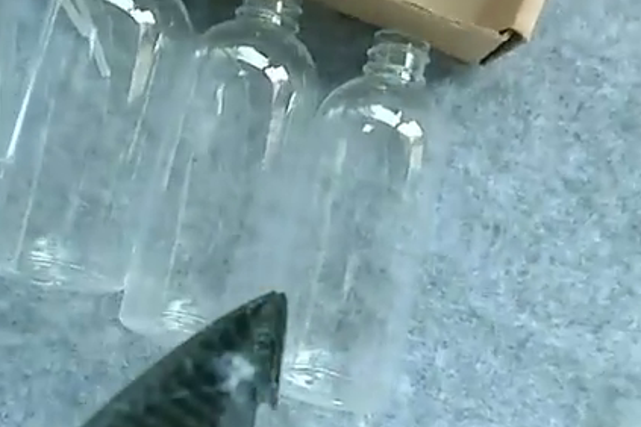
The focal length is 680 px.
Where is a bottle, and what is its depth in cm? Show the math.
Pixel: (97, 114)
Edge pixels: (30, 85), (171, 127)
Span in the image = √((171 - 30)² + (127 - 85)²) = 147 px
Real span ≈ 4.6 cm
Depth = focal length · real span / span in the image = 680 · 4.6 / 147 = 21.3 cm
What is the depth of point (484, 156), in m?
0.228
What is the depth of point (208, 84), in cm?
21.4
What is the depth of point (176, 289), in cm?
22.1
